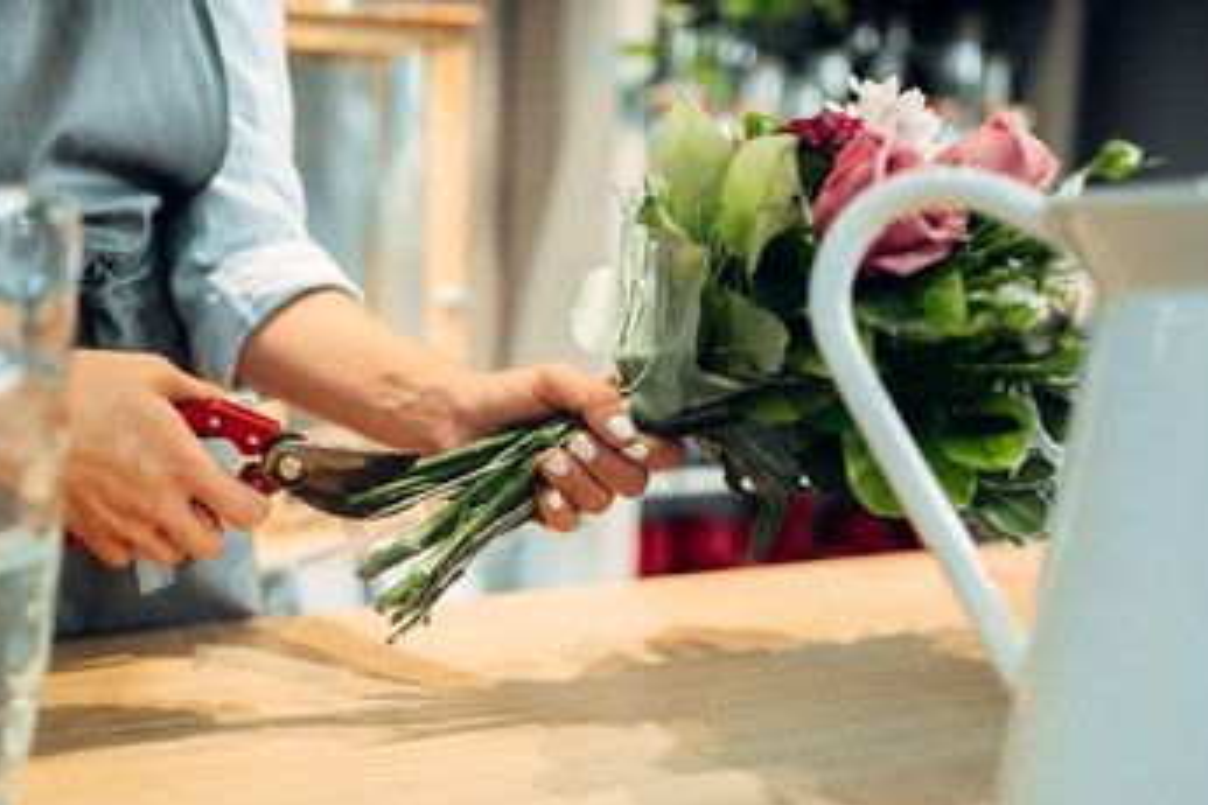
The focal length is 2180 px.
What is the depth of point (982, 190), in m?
0.766
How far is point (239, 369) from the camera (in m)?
1.309
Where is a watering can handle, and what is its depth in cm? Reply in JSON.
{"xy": [873, 390], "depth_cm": 78.9}
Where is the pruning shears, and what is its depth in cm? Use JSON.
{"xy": [295, 460], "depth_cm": 106.1}
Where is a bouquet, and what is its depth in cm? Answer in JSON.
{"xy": [765, 355], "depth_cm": 96.3}
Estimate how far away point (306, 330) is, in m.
1.267
